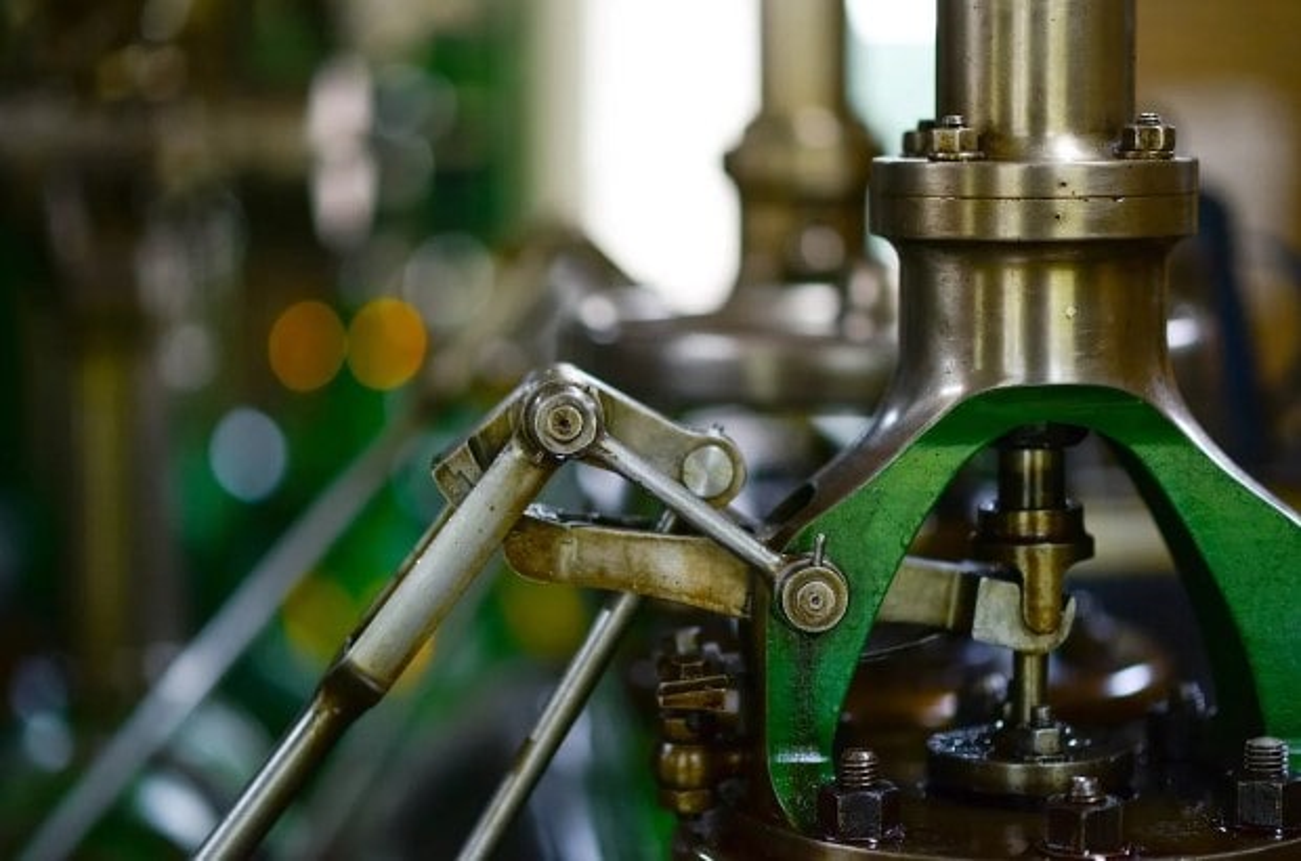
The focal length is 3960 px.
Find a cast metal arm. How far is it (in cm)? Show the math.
Pixel: (731, 578)
Edges: (504, 544), (1071, 620)
Size in the image = sqrt((1071 - 504)^2 + (620 - 544)^2) = 572 px
Real size ≈ 18.4 cm
Distance = focal length * real size / size in the image = 3960 * 18.4 / 572 = 127.4 cm
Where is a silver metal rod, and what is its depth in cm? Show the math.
Pixel: (689, 507)
Edges: (596, 442), (779, 570)
Size in the image = sqrt((779 - 596)^2 + (570 - 442)^2) = 223 px
Real size ≈ 7.1 cm
Distance = focal length * real size / size in the image = 3960 * 7.1 / 223 = 126.1 cm
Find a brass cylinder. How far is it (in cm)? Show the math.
Pixel: (1031, 313)
Edges: (901, 316), (1165, 311)
Size in the image = sqrt((1165 - 901)^2 + (316 - 311)^2) = 264 px
Real size ≈ 8.4 cm
Distance = focal length * real size / size in the image = 3960 * 8.4 / 264 = 126.0 cm
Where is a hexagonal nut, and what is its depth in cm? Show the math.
Pixel: (859, 811)
Edges: (819, 813), (899, 811)
Size in the image = sqrt((899 - 819)^2 + (813 - 811)^2) = 80 px
Real size ≈ 2.5 cm
Distance = focal length * real size / size in the image = 3960 * 2.5 / 80 = 123.8 cm
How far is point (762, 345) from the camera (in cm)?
171.6
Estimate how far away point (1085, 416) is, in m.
1.268
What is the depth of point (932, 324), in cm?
127.4
